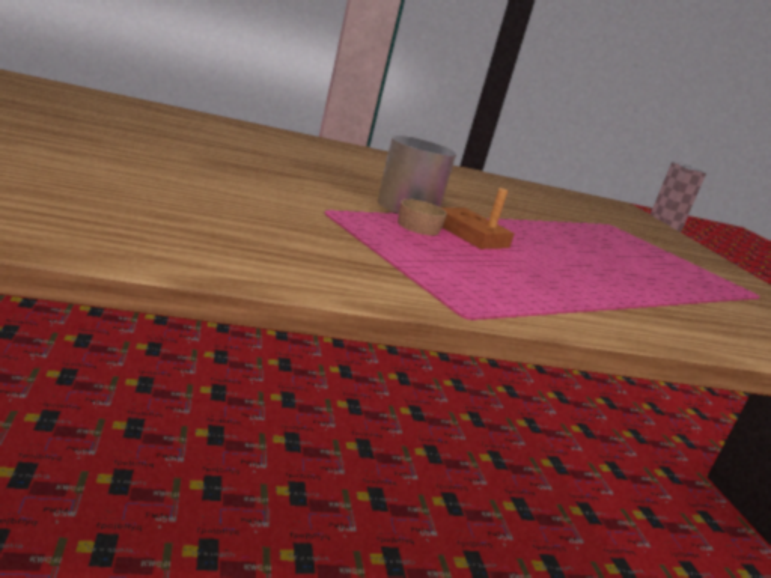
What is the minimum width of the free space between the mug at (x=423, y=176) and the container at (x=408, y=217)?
0.9 centimetres.

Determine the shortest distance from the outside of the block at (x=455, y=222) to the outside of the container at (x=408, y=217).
0.9 centimetres.

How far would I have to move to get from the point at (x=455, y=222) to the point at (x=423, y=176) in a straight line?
6.8 centimetres.

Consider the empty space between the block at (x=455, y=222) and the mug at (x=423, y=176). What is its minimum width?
1.1 centimetres.

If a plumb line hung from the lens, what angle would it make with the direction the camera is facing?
68 degrees.

